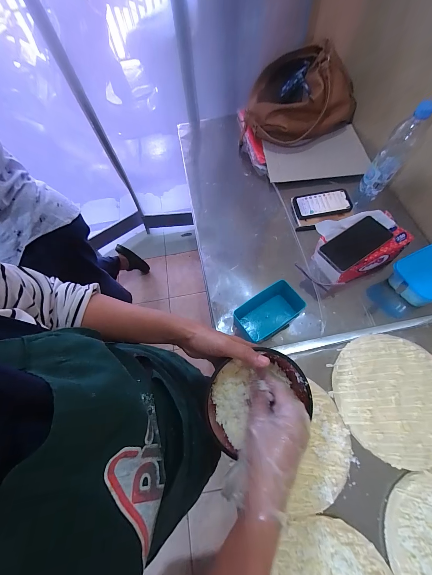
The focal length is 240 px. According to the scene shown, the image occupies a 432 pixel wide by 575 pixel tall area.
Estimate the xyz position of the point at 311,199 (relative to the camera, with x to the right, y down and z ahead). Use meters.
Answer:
(0.281, -0.261, 0.699)

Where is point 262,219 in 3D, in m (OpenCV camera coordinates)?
(0.138, -0.205, 0.712)

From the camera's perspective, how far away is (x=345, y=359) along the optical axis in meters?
0.439

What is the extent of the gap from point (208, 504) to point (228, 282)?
951mm

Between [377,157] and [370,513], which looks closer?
[370,513]

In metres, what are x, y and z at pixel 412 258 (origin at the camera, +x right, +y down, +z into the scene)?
(0.449, -0.069, 0.546)

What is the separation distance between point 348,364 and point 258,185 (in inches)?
23.46

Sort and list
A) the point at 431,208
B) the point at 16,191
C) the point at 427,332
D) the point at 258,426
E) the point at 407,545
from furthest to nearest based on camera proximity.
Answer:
the point at 431,208, the point at 16,191, the point at 427,332, the point at 407,545, the point at 258,426

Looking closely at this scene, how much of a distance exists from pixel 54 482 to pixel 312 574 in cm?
38.5

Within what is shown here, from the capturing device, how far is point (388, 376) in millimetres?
419

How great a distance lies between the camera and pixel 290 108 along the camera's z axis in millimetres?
706

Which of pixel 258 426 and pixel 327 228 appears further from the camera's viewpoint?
pixel 327 228

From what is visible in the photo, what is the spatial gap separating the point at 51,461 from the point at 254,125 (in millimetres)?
891

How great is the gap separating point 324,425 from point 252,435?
0.198 m

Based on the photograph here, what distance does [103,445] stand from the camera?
0.631 ft

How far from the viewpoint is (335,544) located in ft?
1.116

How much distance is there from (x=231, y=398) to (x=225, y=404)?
0.56 inches

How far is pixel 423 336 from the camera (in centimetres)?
46.5

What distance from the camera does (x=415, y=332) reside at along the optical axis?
0.474 metres

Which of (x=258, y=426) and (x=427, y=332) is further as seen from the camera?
(x=427, y=332)

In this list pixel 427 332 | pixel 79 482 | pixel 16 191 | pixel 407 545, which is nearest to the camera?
pixel 79 482

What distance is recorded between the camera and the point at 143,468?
22.5 cm

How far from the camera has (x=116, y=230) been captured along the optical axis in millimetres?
1631
